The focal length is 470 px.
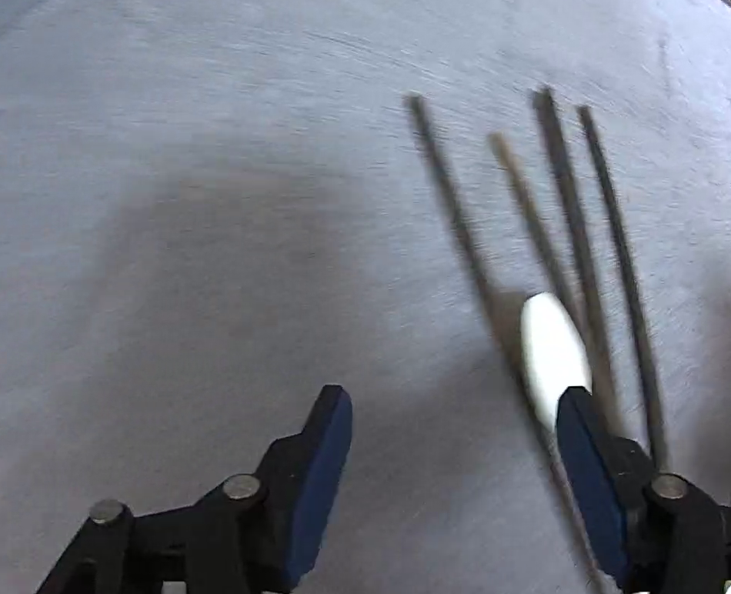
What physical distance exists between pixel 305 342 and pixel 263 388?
0.02m

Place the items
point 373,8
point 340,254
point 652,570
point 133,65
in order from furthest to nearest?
point 373,8 > point 133,65 > point 340,254 > point 652,570

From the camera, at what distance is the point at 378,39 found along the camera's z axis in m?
0.22

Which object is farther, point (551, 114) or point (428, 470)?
point (551, 114)

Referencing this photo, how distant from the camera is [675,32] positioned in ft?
0.91

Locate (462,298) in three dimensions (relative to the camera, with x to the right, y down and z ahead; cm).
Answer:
(3.6, 0.1, 17.3)

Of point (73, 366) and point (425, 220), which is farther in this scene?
point (425, 220)

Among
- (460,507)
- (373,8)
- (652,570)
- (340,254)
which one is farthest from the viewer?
(373,8)

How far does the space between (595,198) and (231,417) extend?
7.11 inches

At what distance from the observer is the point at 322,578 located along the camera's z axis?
133 millimetres

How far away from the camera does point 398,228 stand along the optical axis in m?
0.18

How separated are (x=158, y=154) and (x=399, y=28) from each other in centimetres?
14.2

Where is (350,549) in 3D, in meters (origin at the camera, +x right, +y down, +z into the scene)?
(-0.008, 0.081, 0.138)

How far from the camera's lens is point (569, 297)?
176 millimetres

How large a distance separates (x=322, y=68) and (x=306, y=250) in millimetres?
98

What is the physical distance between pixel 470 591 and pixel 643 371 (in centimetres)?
11.2

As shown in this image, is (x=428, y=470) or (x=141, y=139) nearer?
(x=428, y=470)

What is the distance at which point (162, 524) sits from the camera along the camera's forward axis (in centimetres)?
7.7

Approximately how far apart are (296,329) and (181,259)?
0.170 feet

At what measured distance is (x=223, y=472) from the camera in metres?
0.14

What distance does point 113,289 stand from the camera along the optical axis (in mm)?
161

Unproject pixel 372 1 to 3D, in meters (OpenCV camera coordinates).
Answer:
(-0.002, -0.168, 0.234)

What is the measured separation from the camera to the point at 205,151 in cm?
18.5
